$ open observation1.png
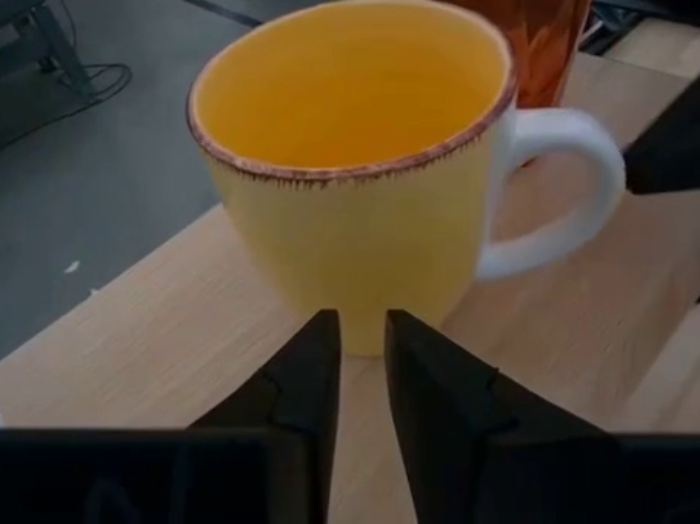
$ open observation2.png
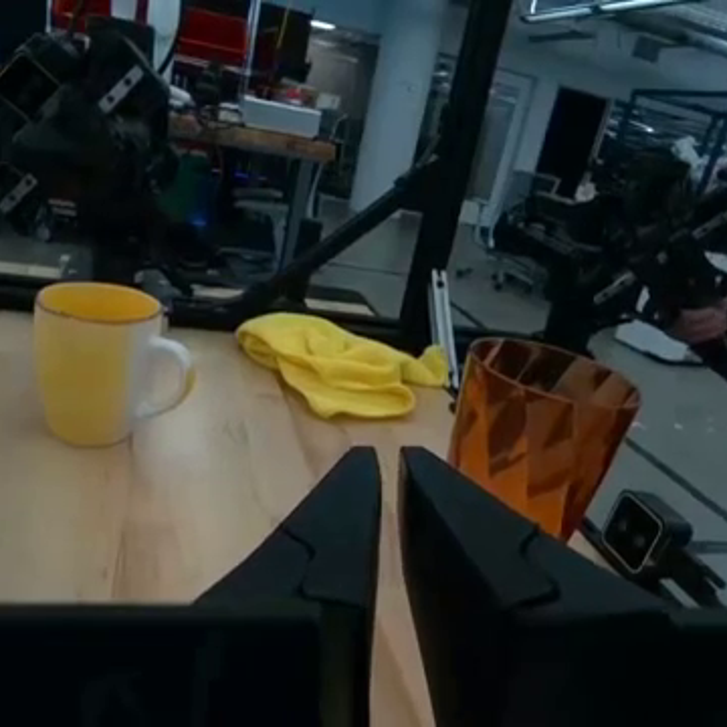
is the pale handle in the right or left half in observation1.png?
Right.
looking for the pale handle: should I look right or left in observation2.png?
Left.
